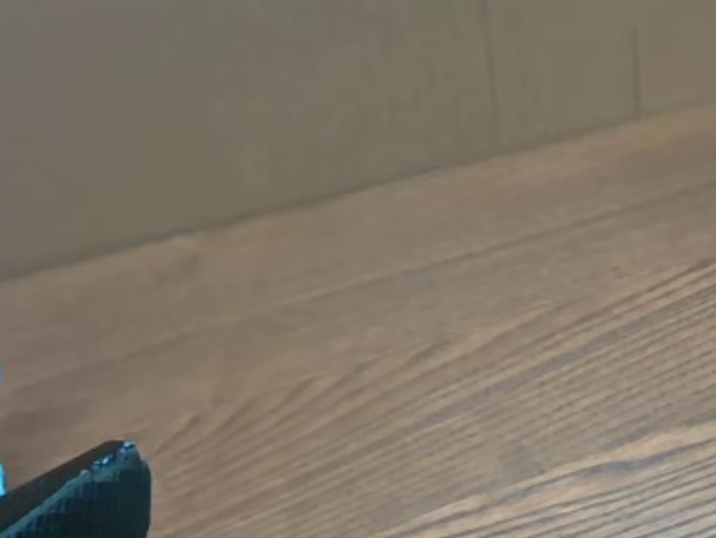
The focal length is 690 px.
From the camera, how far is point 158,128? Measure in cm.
59 cm
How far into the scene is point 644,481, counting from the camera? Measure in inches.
11 in
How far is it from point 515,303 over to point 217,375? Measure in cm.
19 cm
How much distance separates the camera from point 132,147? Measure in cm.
59 cm
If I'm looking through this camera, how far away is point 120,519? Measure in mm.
97 mm
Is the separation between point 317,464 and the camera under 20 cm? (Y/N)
N
